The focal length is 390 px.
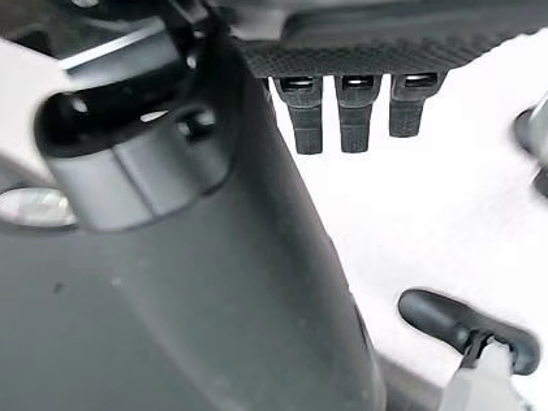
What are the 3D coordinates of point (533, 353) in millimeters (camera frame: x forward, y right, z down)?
(499, 346, 197)

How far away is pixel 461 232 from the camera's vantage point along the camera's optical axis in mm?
525

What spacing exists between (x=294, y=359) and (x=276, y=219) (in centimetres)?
2.8

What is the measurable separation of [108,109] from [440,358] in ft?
2.045

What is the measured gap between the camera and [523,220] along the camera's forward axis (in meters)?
0.489

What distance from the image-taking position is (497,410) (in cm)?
34.9

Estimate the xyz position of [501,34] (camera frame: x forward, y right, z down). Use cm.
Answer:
(5.9, 3.6, -2.7)

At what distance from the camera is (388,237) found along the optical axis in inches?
22.40

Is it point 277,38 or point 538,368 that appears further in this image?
point 538,368

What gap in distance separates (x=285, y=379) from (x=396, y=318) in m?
0.559

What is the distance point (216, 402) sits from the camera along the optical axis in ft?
0.252

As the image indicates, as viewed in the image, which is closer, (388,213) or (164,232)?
(164,232)

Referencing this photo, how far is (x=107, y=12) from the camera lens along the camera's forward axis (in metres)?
0.053

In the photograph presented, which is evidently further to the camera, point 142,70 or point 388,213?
point 388,213

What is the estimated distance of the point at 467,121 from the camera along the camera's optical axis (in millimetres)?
500

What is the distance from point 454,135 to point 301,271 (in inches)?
20.17

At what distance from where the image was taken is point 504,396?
1.247 feet

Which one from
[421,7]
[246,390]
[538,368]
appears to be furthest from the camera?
[538,368]

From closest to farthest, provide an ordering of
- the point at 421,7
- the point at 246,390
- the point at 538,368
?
the point at 421,7
the point at 246,390
the point at 538,368

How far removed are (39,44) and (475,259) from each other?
569 millimetres

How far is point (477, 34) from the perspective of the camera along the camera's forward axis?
0.059 meters

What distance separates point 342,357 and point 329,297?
0.047ft

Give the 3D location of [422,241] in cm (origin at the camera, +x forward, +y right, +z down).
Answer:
(55.0, 21.5, 5.1)
